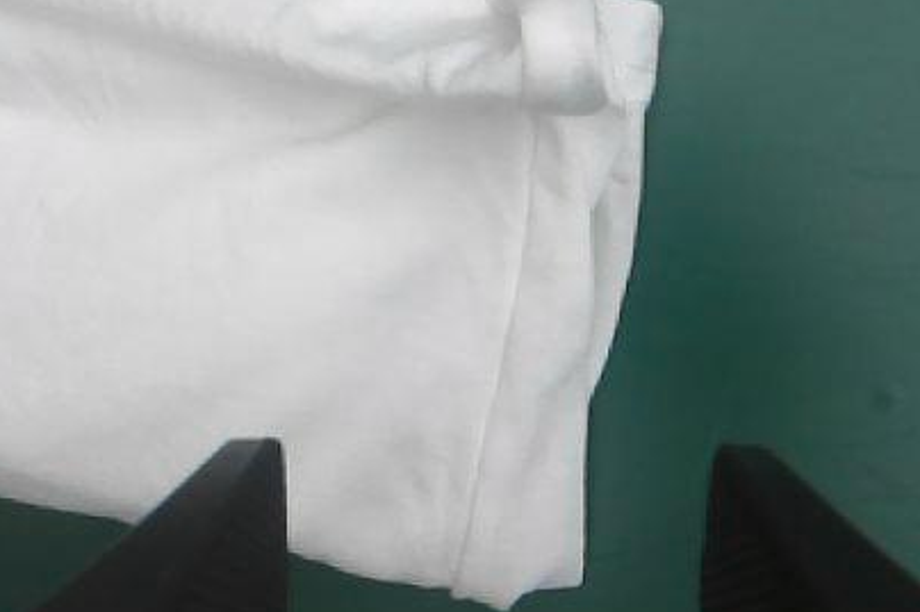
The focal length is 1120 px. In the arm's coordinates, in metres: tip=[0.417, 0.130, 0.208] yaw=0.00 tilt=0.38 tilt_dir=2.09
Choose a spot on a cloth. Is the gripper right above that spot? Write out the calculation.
Cloth: pixel (153, 164)
Going straight down, the gripper lands at: (596, 361)
Offset right in the picture ≈ -0.100 m
Offset up in the picture ≈ 0.040 m
Picture right, in the arm's axes = (cos(yaw), sin(yaw)) = (cos(0.00), sin(0.00)) = (1.000, 0.000)
Picture up, in the arm's axes = (-sin(yaw), cos(yaw)) = (0.000, 1.000)
Move = offset right × picture right + offset up × picture up = -0.100 × (1.000, 0.000) + 0.040 × (0.000, 1.000) = (-0.100, 0.040) m
Goal = tip + move = (0.417, 0.130) + (-0.100, 0.040) = (0.317, 0.170) m
Length of the move = √((-0.100)² + 0.040²) = 0.108 m
Lined up (within 0.02 m)? 0.108 ≥ 0.02, so no
